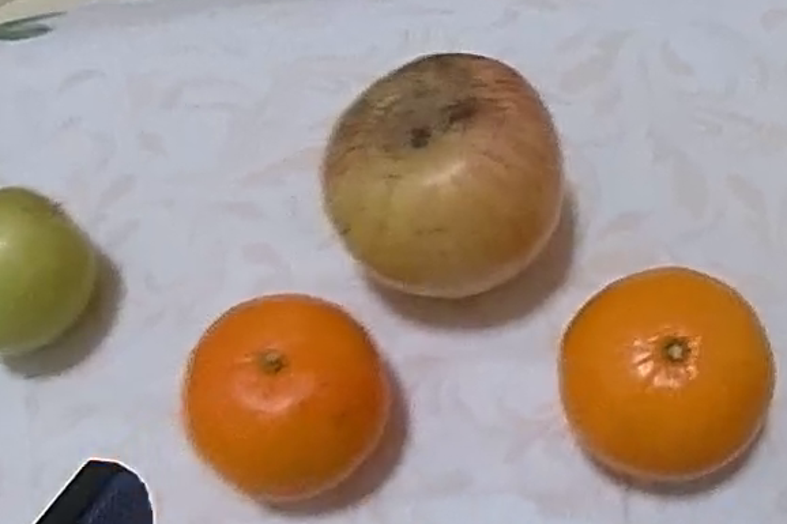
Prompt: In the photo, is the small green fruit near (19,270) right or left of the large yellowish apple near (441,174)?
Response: left

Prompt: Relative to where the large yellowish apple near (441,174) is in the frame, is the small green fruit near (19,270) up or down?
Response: down

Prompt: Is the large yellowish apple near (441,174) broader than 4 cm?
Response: Yes.

